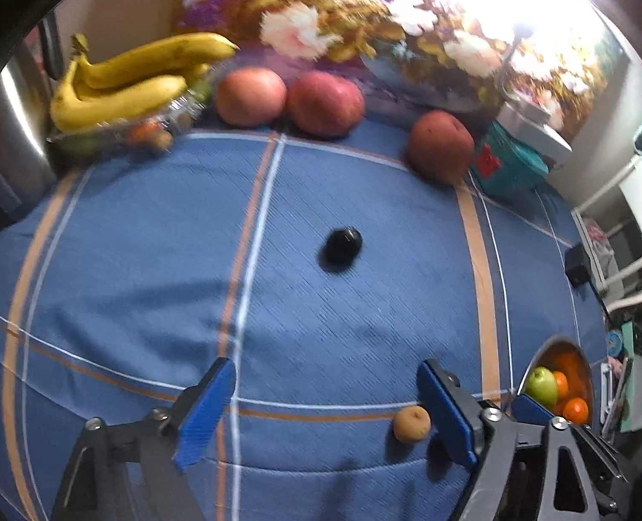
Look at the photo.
Compare the depth of pixel (x=159, y=125) and pixel (x=176, y=425); which is closer to the camera?
Answer:
pixel (x=176, y=425)
If I drew a straight line from pixel (x=522, y=335) to pixel (x=176, y=425), how long would it be?
Answer:
28.7 centimeters
Camera distance of pixel (x=342, y=419)?
Answer:
13.9 centimeters
How far is pixel (x=210, y=248) from where the picture was taken?
Answer:
17.1 centimeters
Estimate depth: pixel (x=522, y=335).
Answer:
19.8 centimeters
Pixel (x=210, y=248) from pixel (x=505, y=196), distance?
Answer:
34.6 centimeters
What is the distance between the camera and pixel (x=505, y=196)?
Answer:
27.5 centimeters
So how far away from us is pixel (x=130, y=167) in this picture?
Answer:
18.8 centimeters
